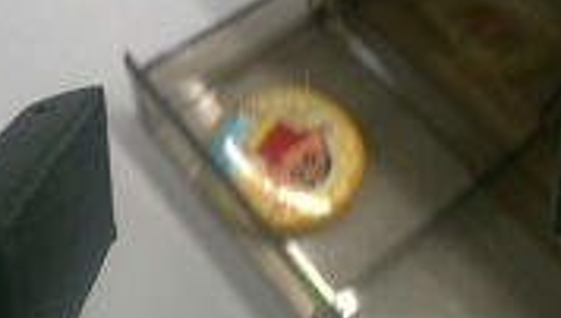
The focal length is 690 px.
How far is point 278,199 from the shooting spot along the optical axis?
0.180 m

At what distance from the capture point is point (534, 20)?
0.148 metres

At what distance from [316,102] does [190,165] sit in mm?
40

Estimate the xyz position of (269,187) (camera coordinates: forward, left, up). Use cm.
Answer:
(18.1, 0.3, -0.7)

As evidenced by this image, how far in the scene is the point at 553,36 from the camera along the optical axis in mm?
147

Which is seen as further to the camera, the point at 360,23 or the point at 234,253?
the point at 360,23

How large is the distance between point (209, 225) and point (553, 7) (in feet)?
0.328

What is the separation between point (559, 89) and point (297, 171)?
0.068 metres

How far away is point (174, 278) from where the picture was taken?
6.95 inches

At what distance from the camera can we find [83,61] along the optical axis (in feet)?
0.675

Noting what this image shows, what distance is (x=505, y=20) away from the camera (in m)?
0.154

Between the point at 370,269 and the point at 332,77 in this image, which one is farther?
the point at 332,77

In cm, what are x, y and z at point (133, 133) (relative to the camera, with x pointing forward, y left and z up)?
(19.6, 4.2, 0.7)

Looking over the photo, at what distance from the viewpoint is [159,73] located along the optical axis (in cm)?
17.8

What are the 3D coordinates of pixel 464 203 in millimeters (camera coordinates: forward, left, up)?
(191, -51, -12)

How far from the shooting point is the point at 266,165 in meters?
0.184

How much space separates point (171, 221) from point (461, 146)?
0.275 feet

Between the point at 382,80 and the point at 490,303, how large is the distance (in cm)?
7.1

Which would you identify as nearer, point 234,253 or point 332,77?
point 234,253

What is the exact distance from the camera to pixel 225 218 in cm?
18.1

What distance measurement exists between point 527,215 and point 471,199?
15mm
